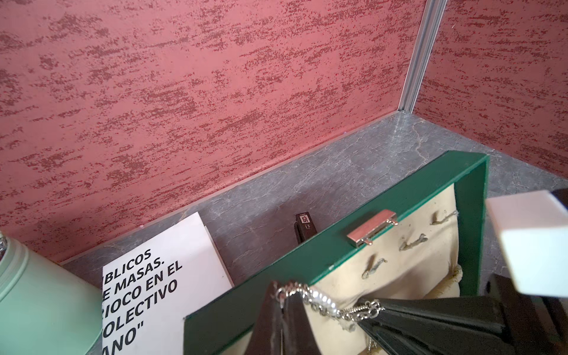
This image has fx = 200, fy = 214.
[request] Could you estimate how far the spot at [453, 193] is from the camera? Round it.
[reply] Around 17 centimetres.
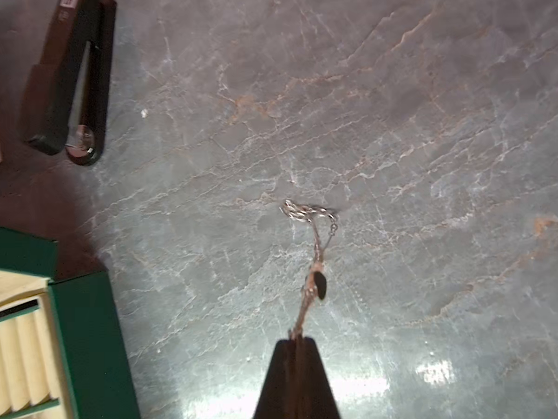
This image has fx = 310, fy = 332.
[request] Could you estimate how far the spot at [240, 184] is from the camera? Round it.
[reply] Around 28 centimetres.
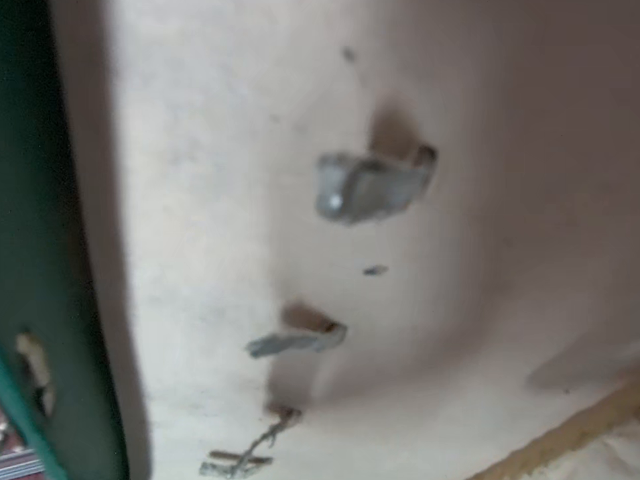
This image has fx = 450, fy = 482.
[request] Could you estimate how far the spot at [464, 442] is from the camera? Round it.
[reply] Around 13 centimetres.
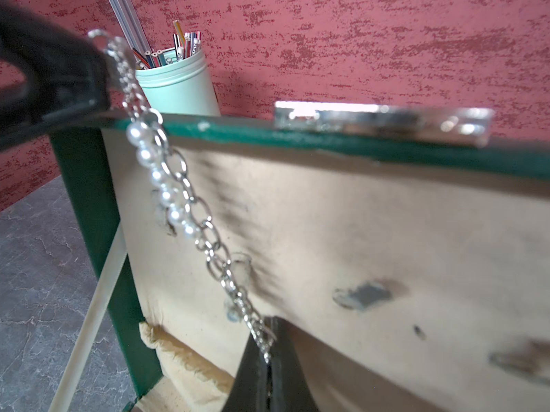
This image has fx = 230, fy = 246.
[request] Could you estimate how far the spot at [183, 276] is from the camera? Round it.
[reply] Around 11 centimetres.
